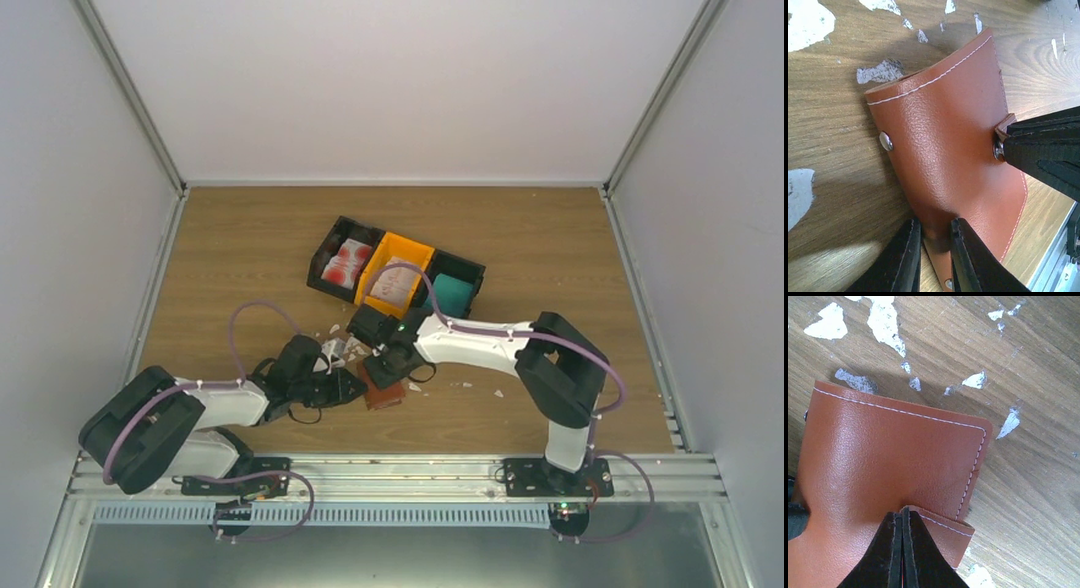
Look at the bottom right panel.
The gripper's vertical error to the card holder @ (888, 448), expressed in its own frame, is 3 centimeters up.
